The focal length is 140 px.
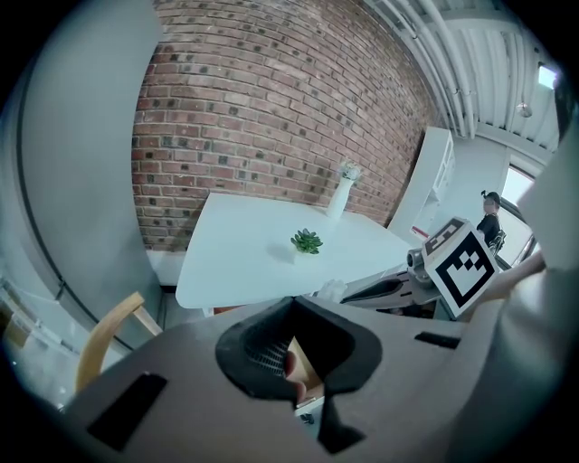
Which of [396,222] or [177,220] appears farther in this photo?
[396,222]

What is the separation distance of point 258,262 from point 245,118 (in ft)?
2.163

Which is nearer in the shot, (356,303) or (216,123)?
(356,303)

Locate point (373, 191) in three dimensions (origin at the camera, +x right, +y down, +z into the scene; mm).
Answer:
(747, -357, 1112)

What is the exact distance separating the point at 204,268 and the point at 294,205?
25.12 inches

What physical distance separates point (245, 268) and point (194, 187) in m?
0.581

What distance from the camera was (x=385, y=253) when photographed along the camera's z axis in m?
0.563

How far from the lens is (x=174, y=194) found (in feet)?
1.840

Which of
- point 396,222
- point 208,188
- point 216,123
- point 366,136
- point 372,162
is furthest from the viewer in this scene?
point 396,222

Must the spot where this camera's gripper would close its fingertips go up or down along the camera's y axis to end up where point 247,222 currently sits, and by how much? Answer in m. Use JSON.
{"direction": "up", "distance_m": 0.083}

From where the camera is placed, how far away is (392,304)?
4.83 inches

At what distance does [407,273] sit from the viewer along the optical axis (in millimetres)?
157

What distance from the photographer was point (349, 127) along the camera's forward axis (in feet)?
2.386

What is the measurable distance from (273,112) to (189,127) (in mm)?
405

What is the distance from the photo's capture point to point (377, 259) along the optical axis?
0.483m

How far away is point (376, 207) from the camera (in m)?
1.252

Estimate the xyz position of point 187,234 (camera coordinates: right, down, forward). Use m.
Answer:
(-0.605, 0.025, 0.691)

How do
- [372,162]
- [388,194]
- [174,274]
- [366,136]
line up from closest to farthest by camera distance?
[174,274]
[366,136]
[372,162]
[388,194]

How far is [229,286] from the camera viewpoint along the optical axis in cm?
22.9

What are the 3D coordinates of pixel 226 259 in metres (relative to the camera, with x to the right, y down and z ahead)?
(-0.143, 0.066, 0.284)

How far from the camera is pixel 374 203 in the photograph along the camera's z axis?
1.204 meters

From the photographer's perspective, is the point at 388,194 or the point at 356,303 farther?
the point at 388,194

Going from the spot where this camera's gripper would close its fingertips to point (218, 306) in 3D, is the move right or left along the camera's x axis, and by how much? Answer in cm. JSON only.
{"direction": "left", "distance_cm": 12.8}

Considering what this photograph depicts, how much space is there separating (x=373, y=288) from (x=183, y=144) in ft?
2.750

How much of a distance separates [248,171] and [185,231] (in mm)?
504

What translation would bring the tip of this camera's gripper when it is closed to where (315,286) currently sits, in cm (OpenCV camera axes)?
(4.6, 7.1, 18.0)

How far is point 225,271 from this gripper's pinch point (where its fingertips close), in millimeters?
204
